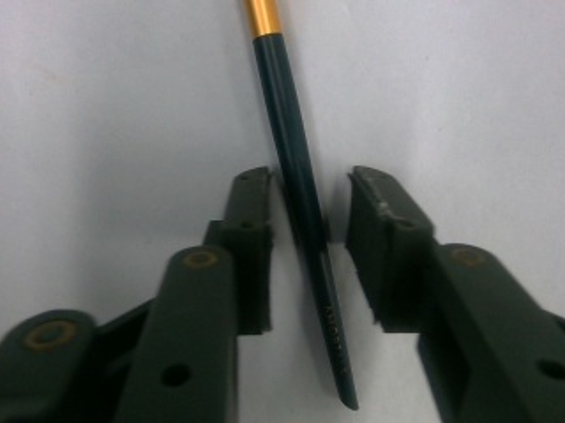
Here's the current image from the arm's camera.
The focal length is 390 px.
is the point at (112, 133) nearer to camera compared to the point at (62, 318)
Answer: no
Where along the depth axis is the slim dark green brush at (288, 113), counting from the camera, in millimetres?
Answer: ~100 mm
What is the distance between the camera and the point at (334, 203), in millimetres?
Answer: ~111 mm
